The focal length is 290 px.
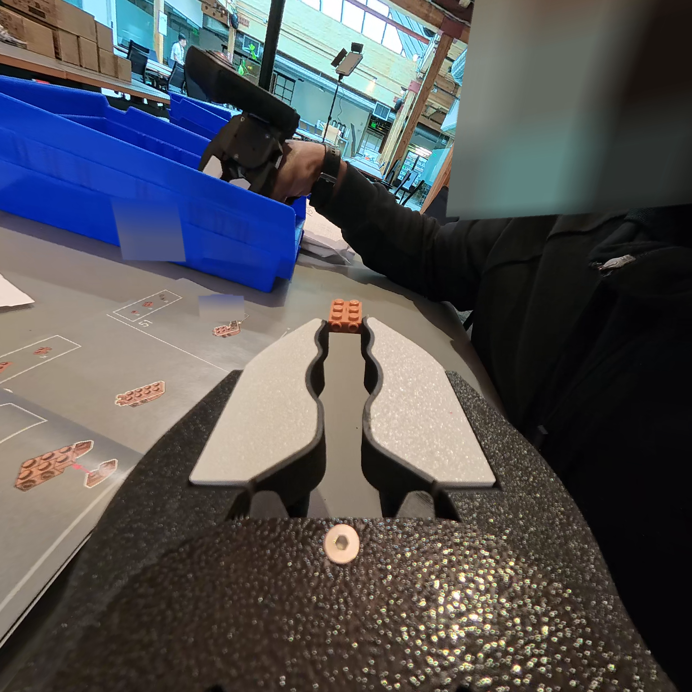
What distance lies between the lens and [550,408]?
285 millimetres

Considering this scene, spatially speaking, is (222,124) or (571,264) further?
(222,124)

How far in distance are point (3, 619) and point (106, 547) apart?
0.266ft

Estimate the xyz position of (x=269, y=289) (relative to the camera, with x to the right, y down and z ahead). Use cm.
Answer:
(-9.0, -6.7, 34.3)

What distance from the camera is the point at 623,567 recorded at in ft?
0.631

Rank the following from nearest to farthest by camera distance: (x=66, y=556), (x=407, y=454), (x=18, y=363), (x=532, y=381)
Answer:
(x=407, y=454) < (x=66, y=556) < (x=18, y=363) < (x=532, y=381)

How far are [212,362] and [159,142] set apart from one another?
381mm

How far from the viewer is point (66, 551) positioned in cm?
9.7

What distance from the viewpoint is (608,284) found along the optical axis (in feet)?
0.778

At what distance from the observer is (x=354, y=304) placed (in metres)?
0.149

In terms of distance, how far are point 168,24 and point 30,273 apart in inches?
306.03

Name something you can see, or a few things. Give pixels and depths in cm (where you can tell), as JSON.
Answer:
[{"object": "bin", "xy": [150, 194]}, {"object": "small orange-brown studded brick", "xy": [345, 313], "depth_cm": 14.5}]

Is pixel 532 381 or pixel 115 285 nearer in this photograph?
pixel 115 285

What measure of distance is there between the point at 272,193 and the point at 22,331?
29.2 cm

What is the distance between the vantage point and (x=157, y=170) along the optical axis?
0.257m

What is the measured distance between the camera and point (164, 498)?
59 mm

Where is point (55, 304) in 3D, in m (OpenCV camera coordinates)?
(-0.214, -0.031, 0.214)

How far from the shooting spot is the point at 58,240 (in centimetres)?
27.5
